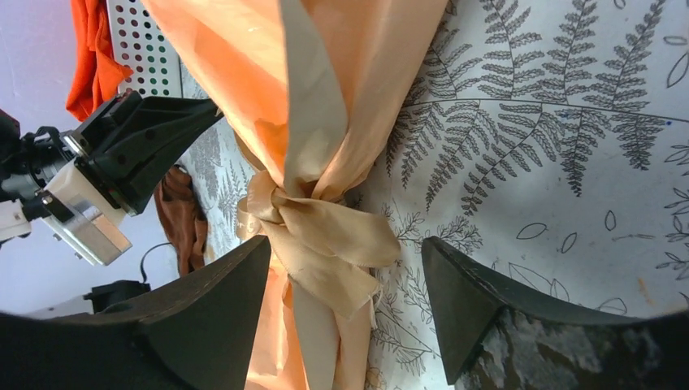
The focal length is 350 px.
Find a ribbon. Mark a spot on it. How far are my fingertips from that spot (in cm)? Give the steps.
Where the fingertips would meet: at (346, 242), depth ~ 14.9 cm
Ribbon: at (331, 239), depth ~ 16.3 cm
Ahead = object depth - fingertip depth = 16.3 - 14.9 = 1.4 cm
Right of the fingertips ~ -0.7 cm
Down from the fingertips ~ 0.0 cm
Distance = sqrt(ahead**2 + right**2 + down**2) = sqrt(1.4**2 + (-0.7)**2 + 0.0**2) = 1.6 cm
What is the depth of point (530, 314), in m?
0.07
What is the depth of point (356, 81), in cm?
13.6
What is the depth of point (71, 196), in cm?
23.7
